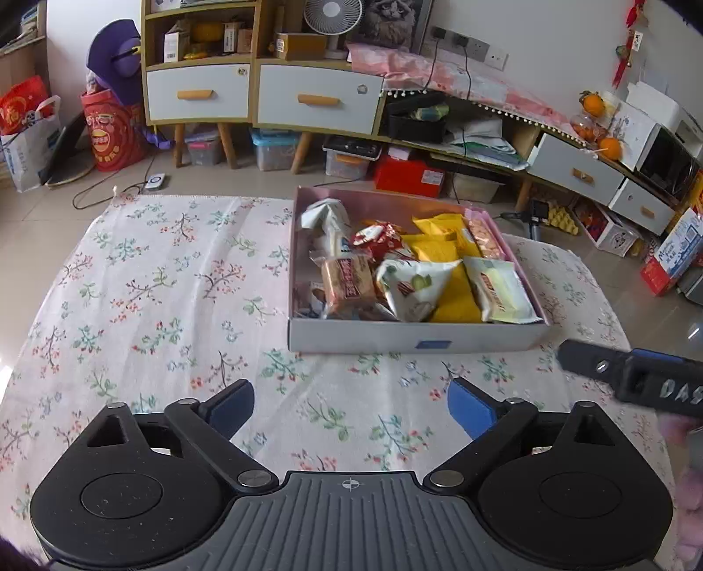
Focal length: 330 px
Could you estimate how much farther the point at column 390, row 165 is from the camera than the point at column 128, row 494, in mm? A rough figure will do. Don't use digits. nine hundred seventy-nine millimetres
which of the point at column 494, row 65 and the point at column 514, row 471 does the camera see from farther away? the point at column 494, row 65
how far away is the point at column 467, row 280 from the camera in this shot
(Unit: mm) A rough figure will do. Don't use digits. two hundred ninety-six millimetres
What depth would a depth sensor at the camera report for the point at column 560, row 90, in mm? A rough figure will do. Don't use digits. nine hundred forty-one millimetres
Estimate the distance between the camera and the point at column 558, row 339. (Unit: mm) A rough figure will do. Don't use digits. three hundred forty-three millimetres
